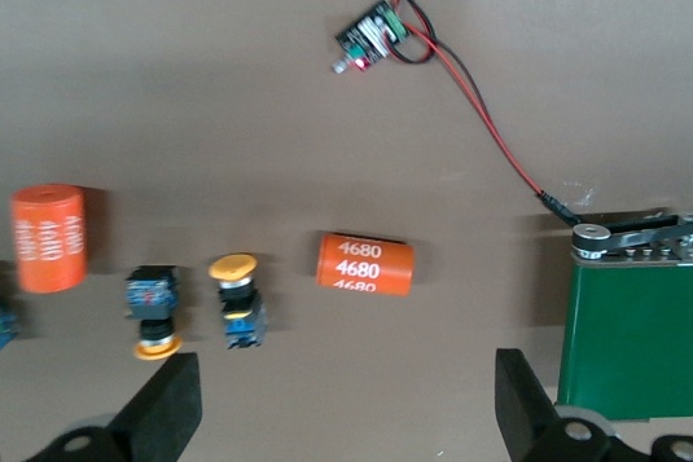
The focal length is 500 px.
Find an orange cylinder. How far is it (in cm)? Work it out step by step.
Location: (48, 211)
Endpoints: (45, 185), (55, 291)
Span in the image = √((55 - 45)² + (291 - 185)²) = 106 px
True span ≈ 8.9 cm
Distance from the camera = focal length × true span / span in the image = 500 × 8.9 / 106 = 42.0 cm
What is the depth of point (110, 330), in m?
0.477
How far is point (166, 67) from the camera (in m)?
0.406
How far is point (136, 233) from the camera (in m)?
0.449
